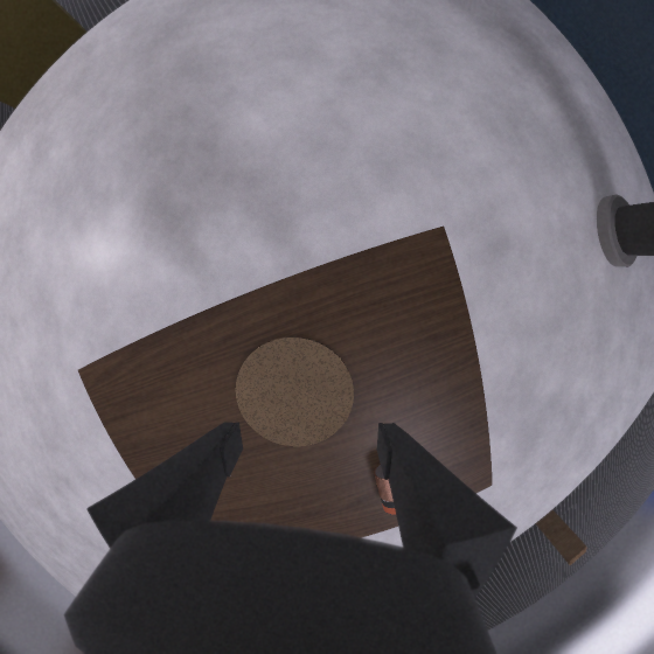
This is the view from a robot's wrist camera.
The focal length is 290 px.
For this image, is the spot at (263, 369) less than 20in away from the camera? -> Yes.
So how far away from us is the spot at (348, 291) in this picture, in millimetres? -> 219mm.
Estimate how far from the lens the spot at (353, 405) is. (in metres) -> 0.234m.
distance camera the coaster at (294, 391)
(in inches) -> 8.9in.
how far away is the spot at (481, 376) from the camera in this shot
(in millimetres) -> 236mm.
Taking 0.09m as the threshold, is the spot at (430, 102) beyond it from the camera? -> Yes.
